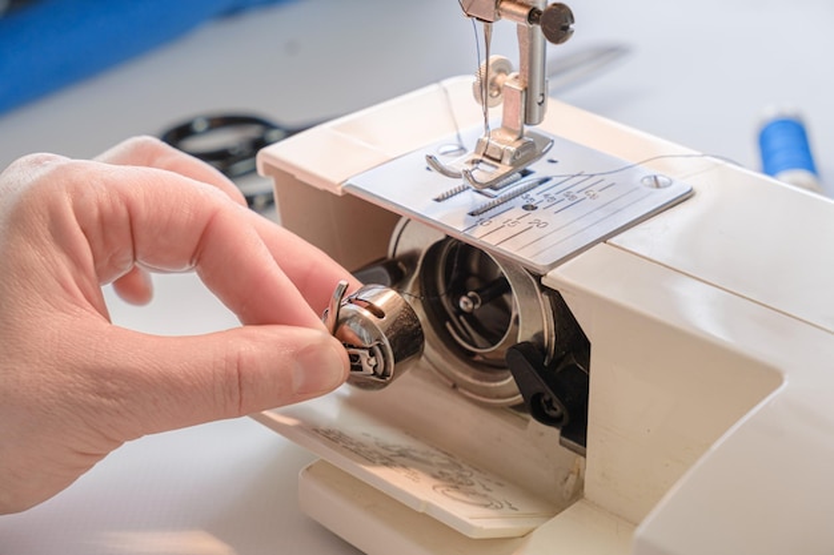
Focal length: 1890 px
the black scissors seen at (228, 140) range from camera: 0.59 m.
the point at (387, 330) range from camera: 0.41 m.
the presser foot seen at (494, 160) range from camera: 0.42 m.
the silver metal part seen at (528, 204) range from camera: 0.41 m.
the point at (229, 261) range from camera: 0.41 m.
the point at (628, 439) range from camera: 0.39 m.
